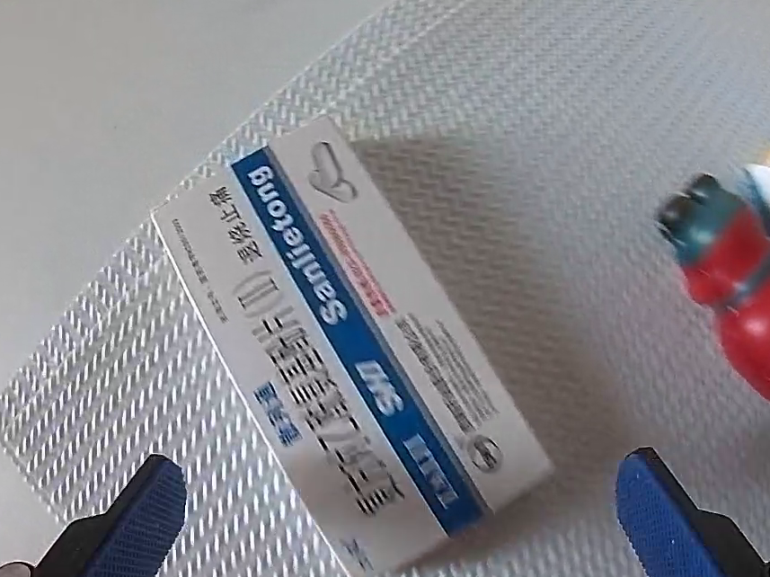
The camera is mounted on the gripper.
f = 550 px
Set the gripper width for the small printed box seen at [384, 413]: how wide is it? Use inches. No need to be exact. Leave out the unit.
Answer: 2
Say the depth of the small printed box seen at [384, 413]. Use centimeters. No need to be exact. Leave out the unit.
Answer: 13
